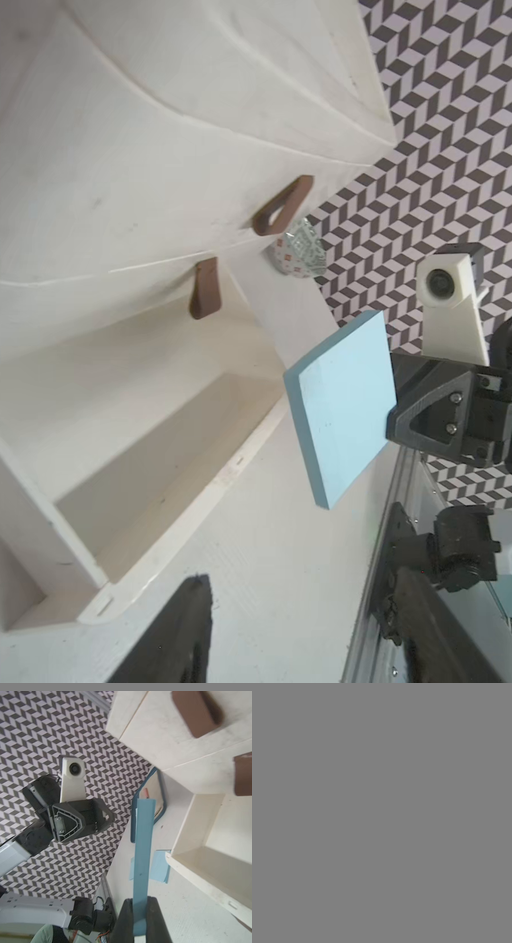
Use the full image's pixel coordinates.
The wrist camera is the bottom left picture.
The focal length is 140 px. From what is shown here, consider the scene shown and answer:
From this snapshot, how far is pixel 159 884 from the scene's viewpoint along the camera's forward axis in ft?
1.116

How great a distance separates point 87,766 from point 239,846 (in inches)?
25.63

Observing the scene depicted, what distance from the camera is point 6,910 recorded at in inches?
13.98

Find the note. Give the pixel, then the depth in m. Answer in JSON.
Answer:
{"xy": [143, 843], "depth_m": 0.075}

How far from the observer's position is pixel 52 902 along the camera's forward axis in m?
0.413

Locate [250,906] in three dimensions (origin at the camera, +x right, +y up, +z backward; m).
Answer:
(0.119, -0.081, -0.127)

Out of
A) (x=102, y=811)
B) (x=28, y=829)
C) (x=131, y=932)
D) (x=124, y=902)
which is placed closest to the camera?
(x=131, y=932)

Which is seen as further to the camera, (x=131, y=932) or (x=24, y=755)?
(x=24, y=755)

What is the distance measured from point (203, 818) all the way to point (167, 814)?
0.177 meters

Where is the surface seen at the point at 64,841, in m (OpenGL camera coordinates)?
(-0.113, -0.044, -0.262)

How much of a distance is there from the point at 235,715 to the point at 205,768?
0.073 m

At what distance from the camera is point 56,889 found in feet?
2.279

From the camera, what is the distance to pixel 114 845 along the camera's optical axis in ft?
2.535

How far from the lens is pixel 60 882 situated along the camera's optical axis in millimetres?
698

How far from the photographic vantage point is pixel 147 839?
75mm

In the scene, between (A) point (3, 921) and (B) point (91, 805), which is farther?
(A) point (3, 921)

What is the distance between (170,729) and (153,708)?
0.025 metres

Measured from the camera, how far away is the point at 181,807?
1.235 ft
